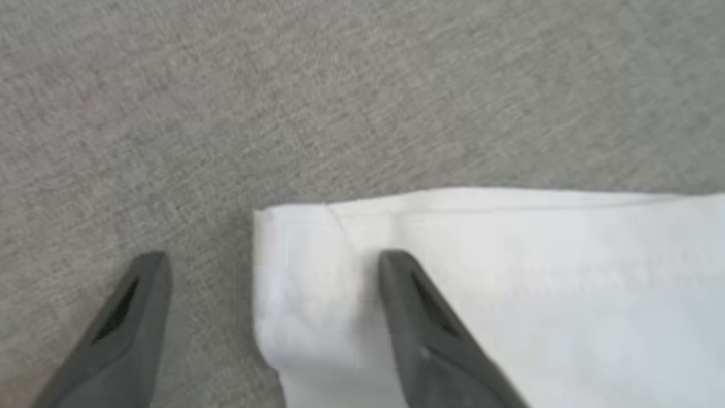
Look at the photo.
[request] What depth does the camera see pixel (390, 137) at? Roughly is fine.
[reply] 114 millimeters
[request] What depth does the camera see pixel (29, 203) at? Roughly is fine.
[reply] 89 millimeters
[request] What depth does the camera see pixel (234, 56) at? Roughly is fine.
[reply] 107 millimeters
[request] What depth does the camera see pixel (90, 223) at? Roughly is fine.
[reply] 91 millimeters
